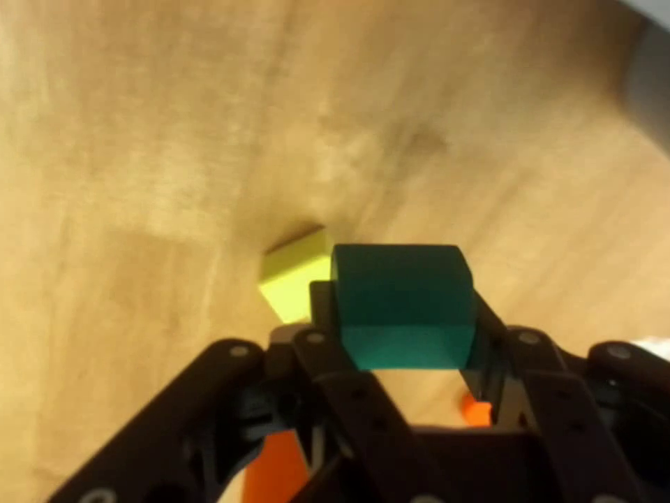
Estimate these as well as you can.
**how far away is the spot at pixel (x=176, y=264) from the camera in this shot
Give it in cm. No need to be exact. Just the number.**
24

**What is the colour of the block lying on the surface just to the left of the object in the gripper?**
The block is yellow.

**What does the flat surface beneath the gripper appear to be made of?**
The surface appears to be made of wood.

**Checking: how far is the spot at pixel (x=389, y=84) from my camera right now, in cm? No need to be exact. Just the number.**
20

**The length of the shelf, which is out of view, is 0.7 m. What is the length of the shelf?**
The length of the shelf is 0.7 m.

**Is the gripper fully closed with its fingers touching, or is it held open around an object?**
The gripper is held partly open around an object that it is grasping.

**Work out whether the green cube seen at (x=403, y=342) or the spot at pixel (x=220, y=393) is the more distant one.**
green cube seen at (x=403, y=342)

